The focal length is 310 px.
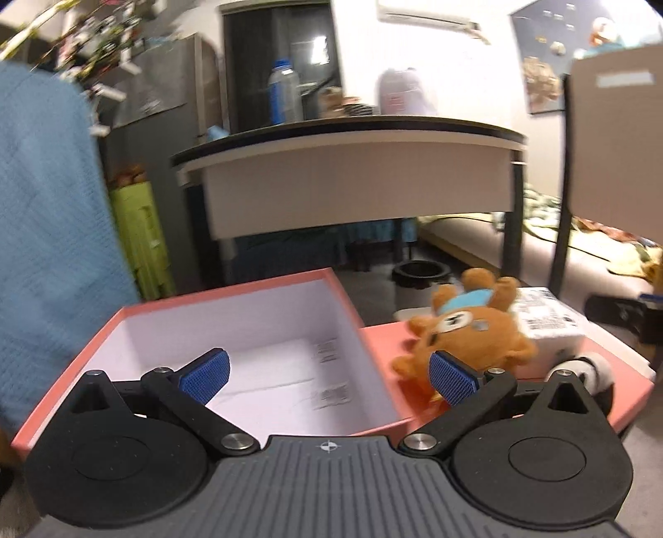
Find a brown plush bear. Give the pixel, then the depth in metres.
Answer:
[468,331], 0.257 metres

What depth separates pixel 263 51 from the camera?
1.95m

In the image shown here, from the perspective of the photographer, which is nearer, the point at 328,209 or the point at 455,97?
the point at 328,209

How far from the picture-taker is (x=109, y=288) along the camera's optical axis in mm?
393

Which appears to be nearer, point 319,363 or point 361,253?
point 319,363

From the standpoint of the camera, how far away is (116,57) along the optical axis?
3.216 ft

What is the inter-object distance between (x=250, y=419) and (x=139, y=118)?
1925 mm

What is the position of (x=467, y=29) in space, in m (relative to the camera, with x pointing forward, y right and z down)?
(1.845, 1.204, -2.170)

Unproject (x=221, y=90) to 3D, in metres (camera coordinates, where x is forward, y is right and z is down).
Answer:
(1.901, -0.792, -1.391)

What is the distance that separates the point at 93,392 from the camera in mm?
73

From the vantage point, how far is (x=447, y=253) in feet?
6.28

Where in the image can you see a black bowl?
(421,271)

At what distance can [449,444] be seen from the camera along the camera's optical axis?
60 mm

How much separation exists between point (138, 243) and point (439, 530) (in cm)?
177.5

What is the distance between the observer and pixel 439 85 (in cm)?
205.1

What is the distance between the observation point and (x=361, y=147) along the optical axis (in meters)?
0.54

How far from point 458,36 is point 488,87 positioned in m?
0.53

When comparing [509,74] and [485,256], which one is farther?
[509,74]

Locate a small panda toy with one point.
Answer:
(597, 373)

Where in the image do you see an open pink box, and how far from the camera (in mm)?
(325, 324), 462 mm

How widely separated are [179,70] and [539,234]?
2.07m

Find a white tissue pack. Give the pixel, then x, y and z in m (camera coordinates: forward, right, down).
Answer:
[547,323], at (0.283, 0.244, 0.050)

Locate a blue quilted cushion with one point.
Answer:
(46, 248)
